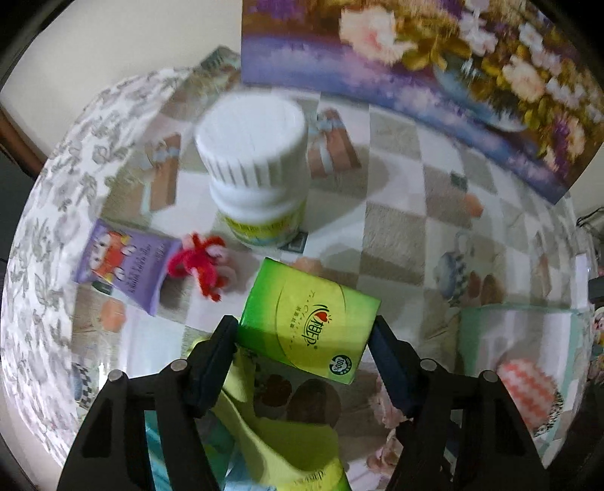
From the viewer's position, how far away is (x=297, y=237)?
0.602 feet

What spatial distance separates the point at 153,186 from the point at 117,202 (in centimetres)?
4.2

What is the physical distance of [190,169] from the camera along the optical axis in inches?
7.68

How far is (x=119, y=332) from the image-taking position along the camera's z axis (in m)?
0.149

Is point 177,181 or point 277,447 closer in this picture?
point 277,447

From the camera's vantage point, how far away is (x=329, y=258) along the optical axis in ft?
0.593

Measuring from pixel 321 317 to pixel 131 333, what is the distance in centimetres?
16.5

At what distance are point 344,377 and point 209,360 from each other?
64mm

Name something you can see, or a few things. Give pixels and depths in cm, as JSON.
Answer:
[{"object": "worktop", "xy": [396, 211], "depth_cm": 19.5}, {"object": "white bottle", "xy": [256, 170], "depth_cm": 8.6}, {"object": "green tissue pack", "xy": [307, 321], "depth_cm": 10.6}]

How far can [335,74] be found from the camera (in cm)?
20.9

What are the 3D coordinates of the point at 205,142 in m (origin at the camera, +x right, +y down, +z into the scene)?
(-0.040, -0.049, 0.083)

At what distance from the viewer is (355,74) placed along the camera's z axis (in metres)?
0.204

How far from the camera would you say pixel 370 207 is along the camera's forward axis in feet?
0.637

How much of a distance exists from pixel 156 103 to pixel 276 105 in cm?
28.0

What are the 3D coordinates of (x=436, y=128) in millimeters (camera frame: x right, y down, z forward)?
(183, -175, 235)

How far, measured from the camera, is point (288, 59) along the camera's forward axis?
200 mm

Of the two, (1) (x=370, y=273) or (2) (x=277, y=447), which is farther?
(1) (x=370, y=273)

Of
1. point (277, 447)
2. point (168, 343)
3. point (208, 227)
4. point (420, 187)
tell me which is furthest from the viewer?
point (420, 187)
